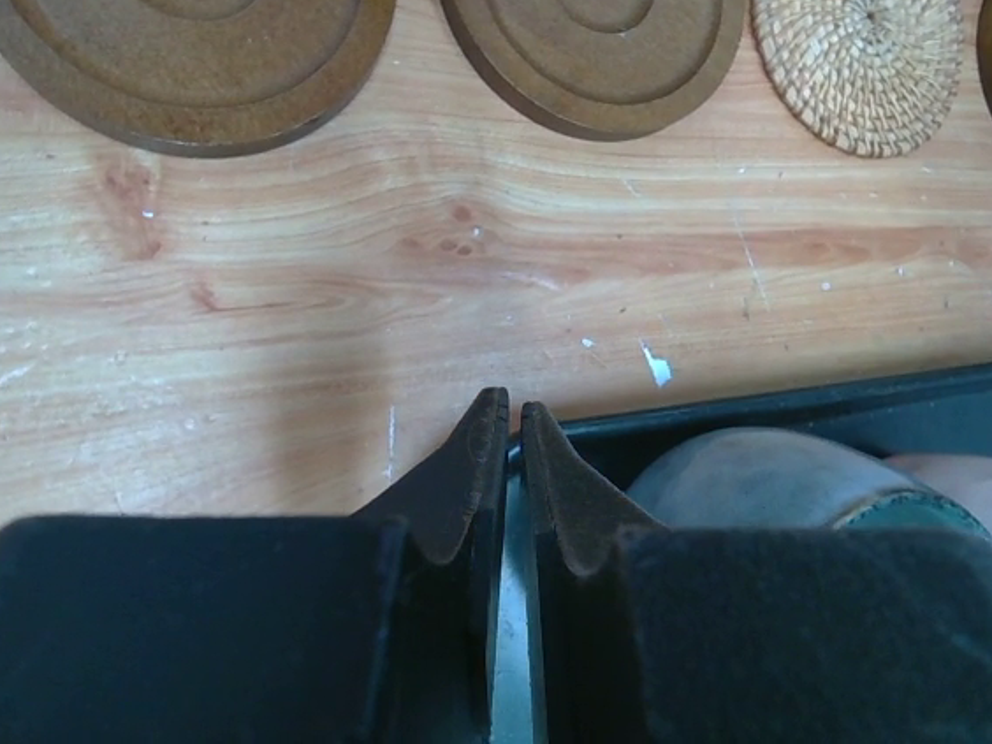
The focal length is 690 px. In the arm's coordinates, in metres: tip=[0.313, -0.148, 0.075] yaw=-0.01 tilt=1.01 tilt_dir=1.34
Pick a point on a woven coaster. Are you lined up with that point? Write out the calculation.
Woven coaster: at (853, 0)
Going straight down, the gripper lands at: (443, 407)
Offset right in the picture ≈ 0.154 m
Offset up in the picture ≈ 0.161 m
Picture right, in the arm's axes = (cos(yaw), sin(yaw)) = (cos(-0.01), sin(-0.01)) = (1.000, -0.010)
Picture up, in the arm's axes = (-sin(yaw), cos(yaw)) = (0.010, 1.000)
Move = offset right × picture right + offset up × picture up = 0.154 × (1.000, -0.010) + 0.161 × (0.010, 1.000) = (0.156, 0.159) m
Target = tip + move = (0.313, -0.148) + (0.156, 0.159) = (0.469, 0.011) m
Length of the move = √(0.156² + 0.159²) = 0.223 m
Lined up (within 0.02 m)? 0.223 ≥ 0.02, so no
